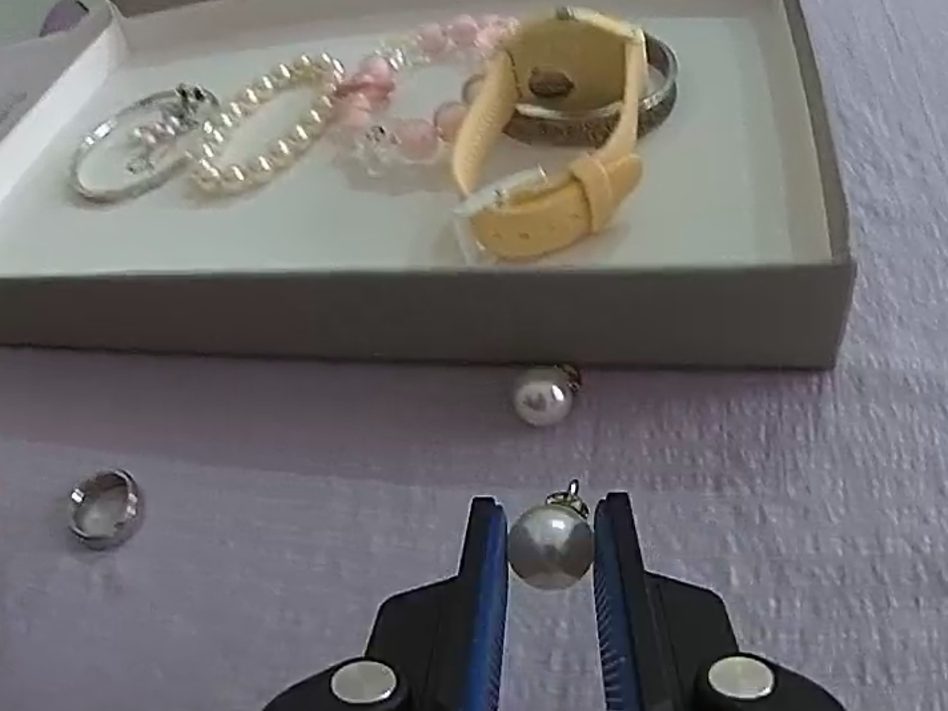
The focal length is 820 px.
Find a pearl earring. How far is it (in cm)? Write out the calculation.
Position in the image: (550, 551)
Edge pixels: (533, 506), (573, 585)
Size in pixels = √((573 − 533)² + (585 − 506)²) = 89 px
Physical size ≈ 1.4 cm
Distance from the camera = focal length × physical size / size in pixels = 820 × 1.4 / 89 = 12.9 cm
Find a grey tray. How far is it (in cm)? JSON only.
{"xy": [354, 318], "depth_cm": 19.3}
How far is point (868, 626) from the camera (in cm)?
14.5
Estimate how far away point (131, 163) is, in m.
0.294
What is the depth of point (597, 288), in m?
0.174
